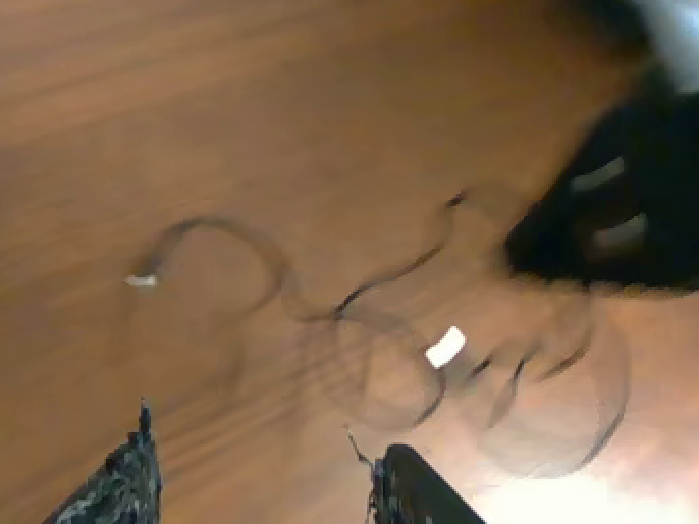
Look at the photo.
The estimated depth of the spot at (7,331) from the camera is 42 centimetres.
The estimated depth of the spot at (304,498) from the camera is 46 centimetres.
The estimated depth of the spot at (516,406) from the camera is 56 centimetres.
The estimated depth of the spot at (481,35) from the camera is 74 centimetres.
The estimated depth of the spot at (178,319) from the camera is 47 centimetres.
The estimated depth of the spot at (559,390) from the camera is 58 centimetres.
